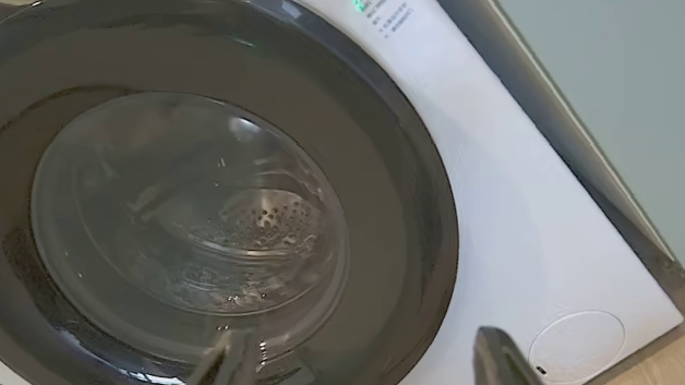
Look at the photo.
<question>distance point x=233, y=8 and point x=453, y=349
In centimetres, please.</question>
<answer>The distance is about 41.5 centimeters.</answer>
<question>Say the depth of point x=160, y=248. In centimetres, please.</question>
<answer>Approximately 56.1 centimeters.</answer>
<question>I'd like the distance from the camera to point x=453, y=263. In centimetres, please.</question>
<answer>I'd say 50.1 centimeters.</answer>
